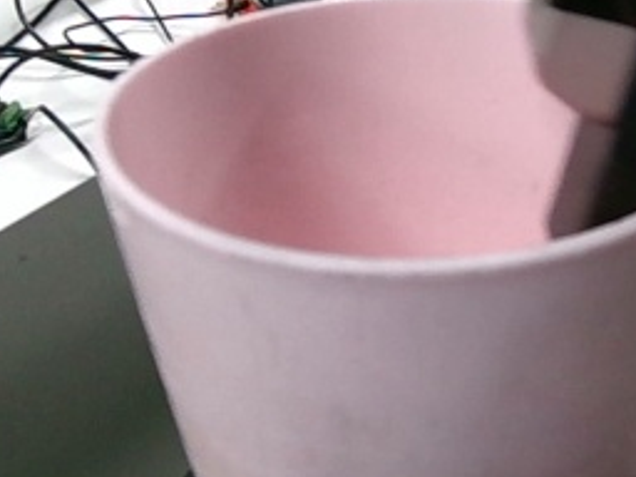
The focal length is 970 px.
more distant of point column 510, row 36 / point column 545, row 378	Point column 510, row 36
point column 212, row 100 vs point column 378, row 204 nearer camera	Point column 212, row 100
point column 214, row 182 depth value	0.13 m
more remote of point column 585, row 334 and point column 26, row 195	Point column 26, row 195
